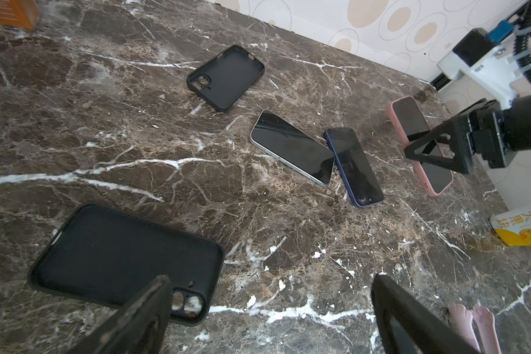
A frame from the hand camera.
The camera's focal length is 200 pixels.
Would you say the black case @ (x=107, y=251) or the blue-edged phone @ (x=364, y=189) is closer to the gripper's fingertips?
Answer: the black case
which one's farther from the fingertips, the pink phone case @ (x=398, y=124) or the grey-edged phone @ (x=276, y=136)?
Answer: the pink phone case
